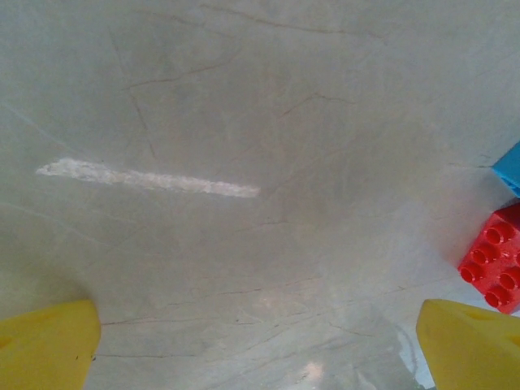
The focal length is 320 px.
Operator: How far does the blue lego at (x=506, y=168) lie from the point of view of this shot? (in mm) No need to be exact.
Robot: around 124 mm
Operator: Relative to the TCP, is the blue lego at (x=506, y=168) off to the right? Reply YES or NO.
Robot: YES
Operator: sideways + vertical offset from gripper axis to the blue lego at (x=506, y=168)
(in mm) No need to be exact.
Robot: right by 98 mm, then up by 28 mm
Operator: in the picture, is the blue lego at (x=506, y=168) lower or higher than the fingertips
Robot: higher
